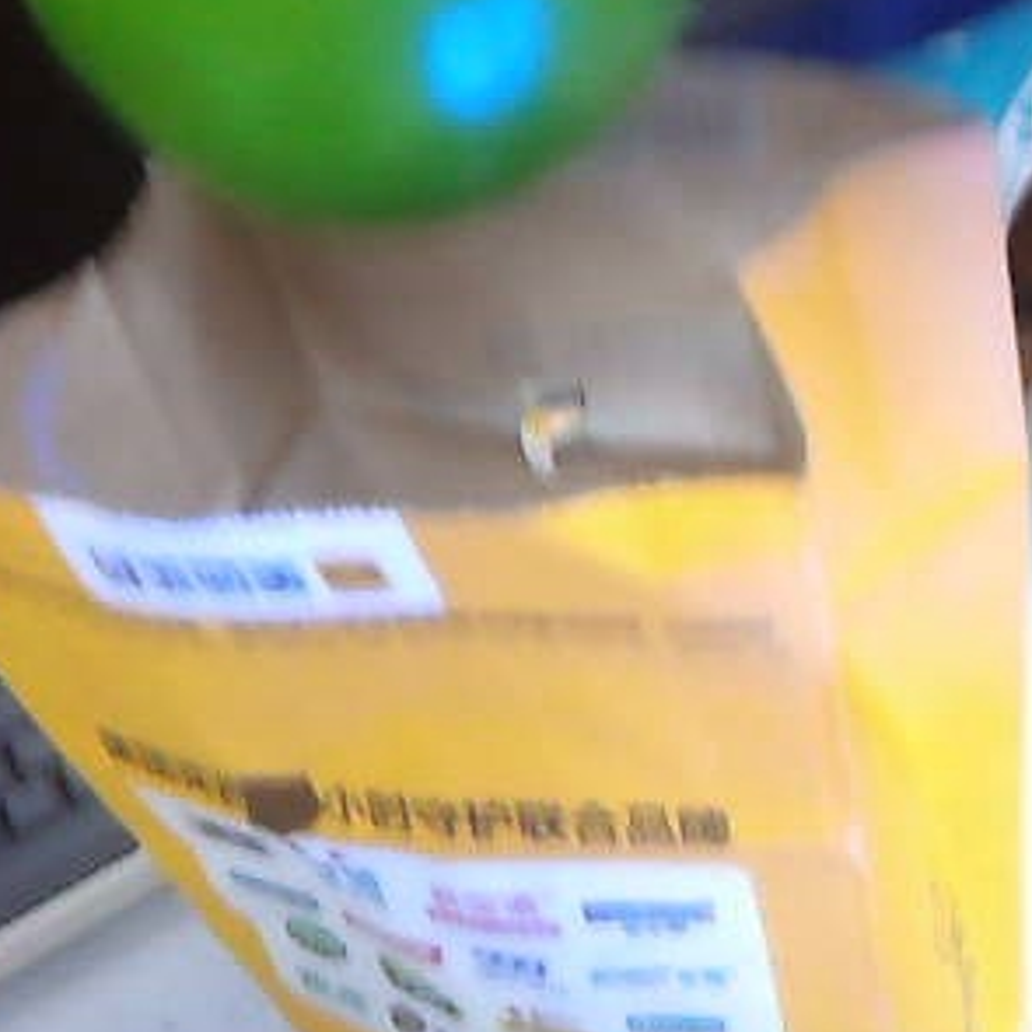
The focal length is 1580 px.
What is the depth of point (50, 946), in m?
0.483
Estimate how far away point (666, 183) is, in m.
0.260
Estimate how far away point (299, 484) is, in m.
0.305
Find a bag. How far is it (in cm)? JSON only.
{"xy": [516, 589], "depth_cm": 20.1}
